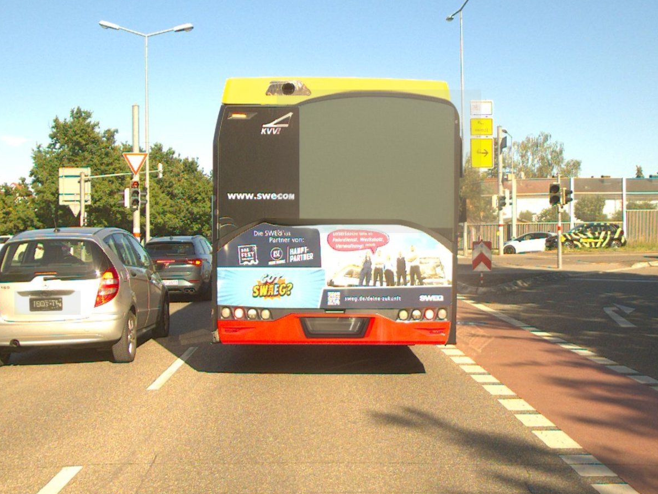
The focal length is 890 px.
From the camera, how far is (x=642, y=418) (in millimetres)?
7500

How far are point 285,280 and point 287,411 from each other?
167cm

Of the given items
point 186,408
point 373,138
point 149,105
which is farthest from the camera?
point 149,105

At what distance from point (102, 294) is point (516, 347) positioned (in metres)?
5.55

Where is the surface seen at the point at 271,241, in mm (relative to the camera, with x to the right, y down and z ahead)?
(-580, -53, 9070)

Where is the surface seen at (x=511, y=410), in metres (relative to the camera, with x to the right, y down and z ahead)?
(1.59, 1.36, 7.76)

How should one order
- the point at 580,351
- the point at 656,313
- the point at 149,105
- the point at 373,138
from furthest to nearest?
the point at 149,105 → the point at 656,313 → the point at 580,351 → the point at 373,138

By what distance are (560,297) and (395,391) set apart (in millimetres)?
13212

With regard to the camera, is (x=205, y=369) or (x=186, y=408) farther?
(x=205, y=369)

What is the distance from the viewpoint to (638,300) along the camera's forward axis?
1995cm

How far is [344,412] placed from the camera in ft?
25.8

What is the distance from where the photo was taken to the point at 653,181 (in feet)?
216

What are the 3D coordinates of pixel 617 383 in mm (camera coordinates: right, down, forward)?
(3026, 1363, 9315)

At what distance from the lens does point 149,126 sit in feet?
108

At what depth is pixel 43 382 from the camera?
9.53 m

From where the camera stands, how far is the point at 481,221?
6584cm

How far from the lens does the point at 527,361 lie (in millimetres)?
10740

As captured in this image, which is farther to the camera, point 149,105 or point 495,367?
point 149,105

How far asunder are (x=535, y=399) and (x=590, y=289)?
631 inches

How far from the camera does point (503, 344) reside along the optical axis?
12.5 metres

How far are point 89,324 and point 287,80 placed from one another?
11.7ft

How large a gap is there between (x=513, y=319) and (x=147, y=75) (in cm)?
2082

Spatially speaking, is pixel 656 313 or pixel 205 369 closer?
pixel 205 369
